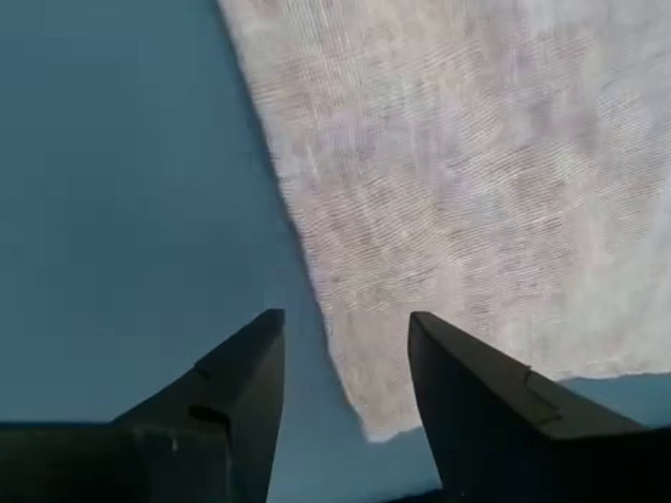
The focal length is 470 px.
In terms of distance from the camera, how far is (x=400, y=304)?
0.150 meters

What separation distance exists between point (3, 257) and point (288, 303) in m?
0.075

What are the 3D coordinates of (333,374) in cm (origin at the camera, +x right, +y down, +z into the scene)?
(-0.1, 4.0, 15.2)

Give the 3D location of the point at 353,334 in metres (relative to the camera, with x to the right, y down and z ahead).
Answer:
(0.005, 0.026, 0.148)

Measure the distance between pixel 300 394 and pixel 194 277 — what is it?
53 mm

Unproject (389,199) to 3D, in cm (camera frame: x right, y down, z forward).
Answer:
(1.5, -1.5, 13.4)

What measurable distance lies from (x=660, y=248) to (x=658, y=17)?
8.1cm

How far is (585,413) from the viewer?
0.064m

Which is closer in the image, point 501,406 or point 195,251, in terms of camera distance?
point 501,406

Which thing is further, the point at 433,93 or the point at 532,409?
the point at 433,93

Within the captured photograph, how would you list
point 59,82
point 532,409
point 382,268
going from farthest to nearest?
1. point 382,268
2. point 59,82
3. point 532,409

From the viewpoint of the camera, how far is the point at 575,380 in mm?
193

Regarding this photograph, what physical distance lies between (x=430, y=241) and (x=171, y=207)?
0.252 ft

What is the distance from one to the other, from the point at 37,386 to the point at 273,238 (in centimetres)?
7.8

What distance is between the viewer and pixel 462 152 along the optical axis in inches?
5.38

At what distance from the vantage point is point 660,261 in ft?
0.601

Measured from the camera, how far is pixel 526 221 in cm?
15.4

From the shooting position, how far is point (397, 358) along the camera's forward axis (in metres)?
0.158

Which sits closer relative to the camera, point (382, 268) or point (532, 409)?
point (532, 409)

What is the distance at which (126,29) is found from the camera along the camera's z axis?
0.325ft

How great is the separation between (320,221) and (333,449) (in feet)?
0.280

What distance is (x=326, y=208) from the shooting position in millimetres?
129

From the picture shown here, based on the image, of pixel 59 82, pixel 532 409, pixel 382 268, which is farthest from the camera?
pixel 382 268
